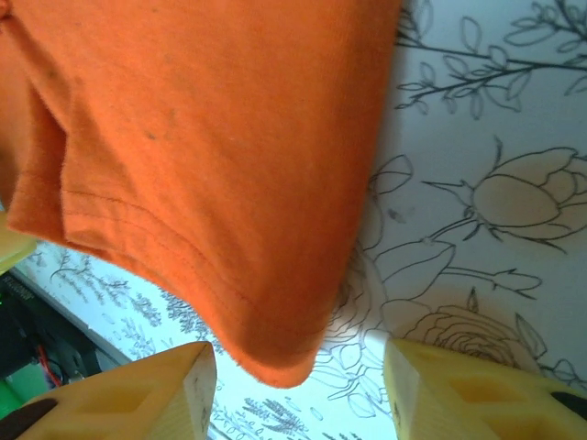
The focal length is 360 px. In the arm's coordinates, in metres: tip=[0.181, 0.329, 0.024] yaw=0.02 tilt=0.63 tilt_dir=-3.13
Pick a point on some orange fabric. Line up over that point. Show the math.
Orange fabric: at (188, 139)
Going straight down, the gripper lands at: (304, 351)
Error right in the image: about -0.041 m
Error up in the image: about 0.051 m
Image right, in the arm's axes = (cos(yaw), sin(yaw)) = (cos(0.02), sin(0.02)) = (1.000, 0.020)
Image up, in the arm's axes = (-sin(yaw), cos(yaw)) = (-0.020, 1.000)
Move = error right * image right + error up * image up = -0.041 * (1.000, 0.020) + 0.051 * (-0.020, 1.000) = (-0.042, 0.050) m
New position = tip + move = (0.181, 0.329) + (-0.042, 0.050) = (0.139, 0.379) m
Distance to move = sqrt((-0.042)^2 + 0.050^2) = 0.065 m
Lined up before the move (within 0.02 m)? 0.065 >= 0.02, so no
